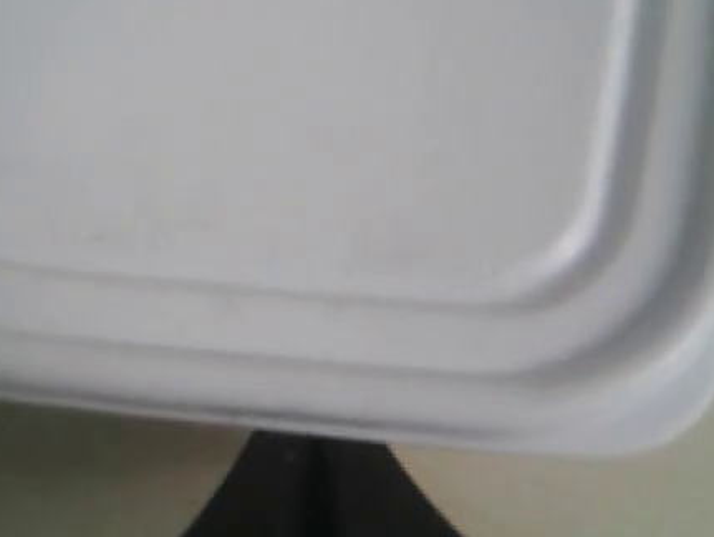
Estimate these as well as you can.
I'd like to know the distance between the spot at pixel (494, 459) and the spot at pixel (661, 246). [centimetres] They're about 4.9 centimetres apart.
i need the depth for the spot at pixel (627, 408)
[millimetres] 144 millimetres or so.
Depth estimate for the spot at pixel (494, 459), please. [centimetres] Roughly 14.6 centimetres.
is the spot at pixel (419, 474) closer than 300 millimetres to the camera yes
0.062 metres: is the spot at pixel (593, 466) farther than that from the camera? yes
